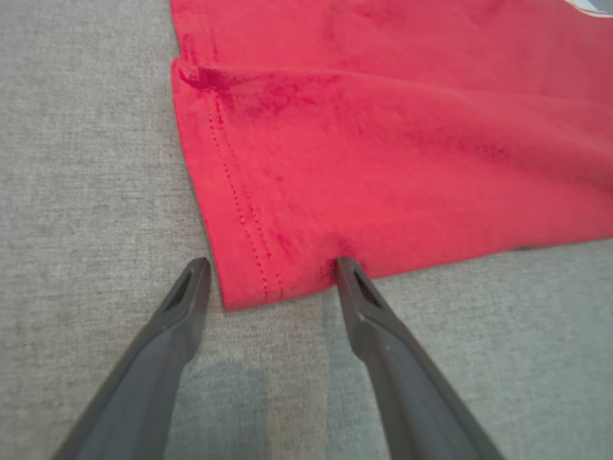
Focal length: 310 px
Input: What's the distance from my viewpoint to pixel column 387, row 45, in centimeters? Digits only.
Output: 16.9
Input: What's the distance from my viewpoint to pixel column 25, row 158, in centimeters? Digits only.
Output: 9.5
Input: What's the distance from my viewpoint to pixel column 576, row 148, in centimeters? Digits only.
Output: 15.0
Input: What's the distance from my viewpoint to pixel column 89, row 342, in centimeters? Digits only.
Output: 8.2
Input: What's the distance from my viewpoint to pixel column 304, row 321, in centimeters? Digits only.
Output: 10.3
